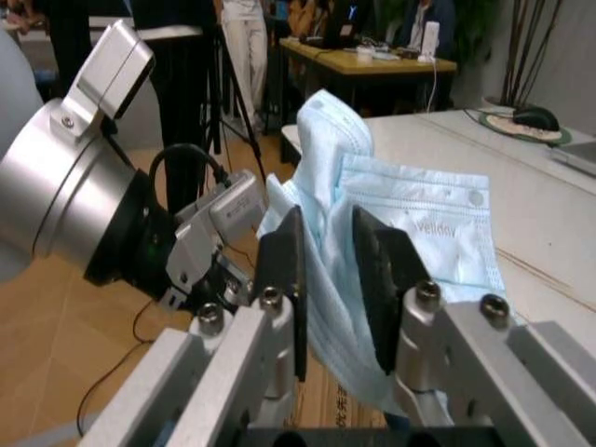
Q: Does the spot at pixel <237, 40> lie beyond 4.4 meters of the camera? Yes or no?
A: No.
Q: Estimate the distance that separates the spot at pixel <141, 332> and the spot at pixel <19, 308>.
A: About 0.59 meters.
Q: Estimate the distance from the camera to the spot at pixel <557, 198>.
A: About 0.52 meters.
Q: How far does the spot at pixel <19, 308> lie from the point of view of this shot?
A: About 1.33 meters.
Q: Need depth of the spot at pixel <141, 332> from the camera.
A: About 1.27 meters.
